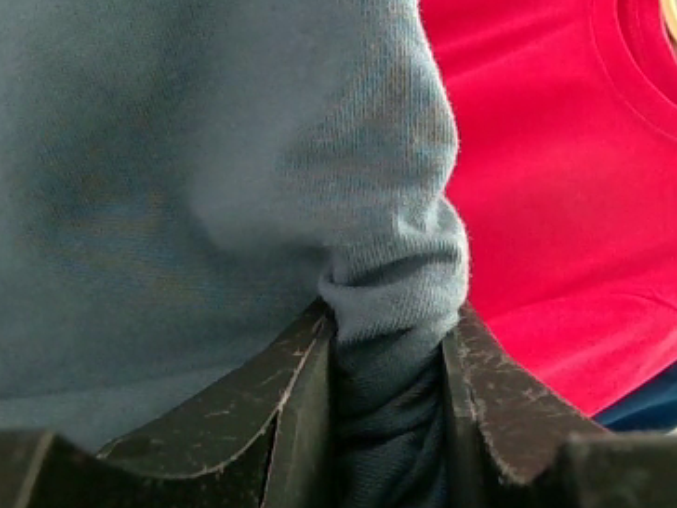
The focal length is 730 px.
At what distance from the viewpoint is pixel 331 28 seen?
12.2 cm

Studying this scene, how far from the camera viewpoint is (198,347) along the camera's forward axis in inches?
6.73

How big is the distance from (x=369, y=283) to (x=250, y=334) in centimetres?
4.8

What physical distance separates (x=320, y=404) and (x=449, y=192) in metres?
0.425

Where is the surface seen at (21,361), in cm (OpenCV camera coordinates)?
(-7.8, 2.7, 19.1)

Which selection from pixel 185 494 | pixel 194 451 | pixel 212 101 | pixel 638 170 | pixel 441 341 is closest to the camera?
pixel 185 494

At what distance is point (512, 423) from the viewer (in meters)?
0.080

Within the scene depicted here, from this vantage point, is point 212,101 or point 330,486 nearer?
point 330,486

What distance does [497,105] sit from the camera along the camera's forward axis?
0.516 m

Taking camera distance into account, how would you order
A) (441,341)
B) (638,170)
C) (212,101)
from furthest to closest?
(638,170) → (212,101) → (441,341)

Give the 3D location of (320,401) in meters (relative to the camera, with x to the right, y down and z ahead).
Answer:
(-0.002, 0.022, 0.110)

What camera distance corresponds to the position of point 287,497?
87mm

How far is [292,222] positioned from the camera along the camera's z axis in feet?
0.425

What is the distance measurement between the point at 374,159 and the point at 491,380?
0.044m

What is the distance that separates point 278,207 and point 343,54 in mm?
29

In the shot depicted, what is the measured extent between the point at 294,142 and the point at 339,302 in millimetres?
29

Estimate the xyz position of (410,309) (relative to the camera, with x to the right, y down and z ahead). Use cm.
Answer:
(1.2, 0.9, 11.7)

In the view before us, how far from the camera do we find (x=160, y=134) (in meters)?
0.159

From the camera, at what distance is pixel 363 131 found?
121mm

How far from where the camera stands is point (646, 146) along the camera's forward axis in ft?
1.467

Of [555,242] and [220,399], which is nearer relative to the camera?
[220,399]

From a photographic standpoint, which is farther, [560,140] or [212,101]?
[560,140]

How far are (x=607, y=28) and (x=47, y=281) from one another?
43.6cm
